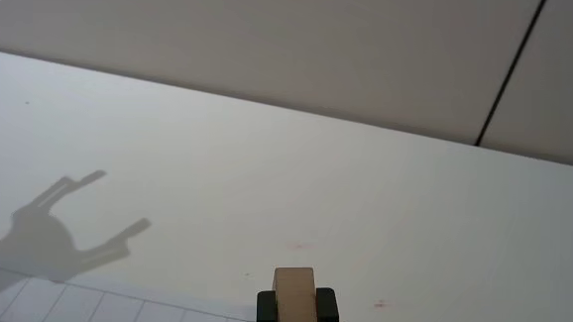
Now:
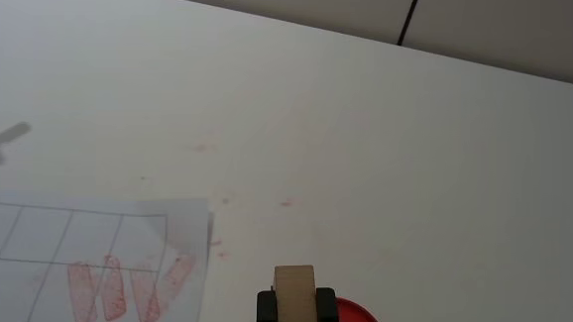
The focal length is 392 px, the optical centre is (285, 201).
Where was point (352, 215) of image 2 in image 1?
[444, 318]
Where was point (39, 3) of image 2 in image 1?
[158, 114]
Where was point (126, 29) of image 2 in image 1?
[229, 134]
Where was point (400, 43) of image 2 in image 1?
[477, 143]
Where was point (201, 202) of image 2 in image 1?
hidden
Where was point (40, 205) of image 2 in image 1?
[158, 297]
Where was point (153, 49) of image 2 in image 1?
[252, 152]
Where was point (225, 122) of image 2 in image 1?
[318, 221]
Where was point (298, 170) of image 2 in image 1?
[388, 270]
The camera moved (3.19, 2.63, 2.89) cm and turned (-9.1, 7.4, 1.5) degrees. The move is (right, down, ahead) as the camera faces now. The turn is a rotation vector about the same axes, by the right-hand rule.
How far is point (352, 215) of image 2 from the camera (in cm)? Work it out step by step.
Same point in image 1: (444, 318)
Lens distortion: small
With the camera's turn undone = (444, 318) rotated by (9.1, -7.4, -1.5) degrees = (386, 246)
Parallax in x = 386 - 352 = 34 px
Pixels from centre = 386 - 285 = 101 px
Depth = (focal length * move right - pixels from centre * move ahead) / parallax = (392 * 3.19 - 101 * 2.89) / 34 = (1250.48 - 291.89) / 34 = 958.59 / 34 = 28.2 cm
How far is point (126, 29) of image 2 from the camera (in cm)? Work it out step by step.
Same point in image 1: (229, 134)
Lens distortion: small
With the camera's turn undone = (229, 134) rotated by (9.1, -7.4, -1.5) degrees = (170, 67)
Parallax in x = 170 - 126 = 44 px
Pixels from centre = 170 - 285 = -115 px
Depth = (focal length * move right - pixels from centre * move ahead) / parallax = (392 * 3.19 - (-115) * 2.89) / 44 = (1250.48 - (-332.35)) / 44 = 1582.83 / 44 = 36.0 cm
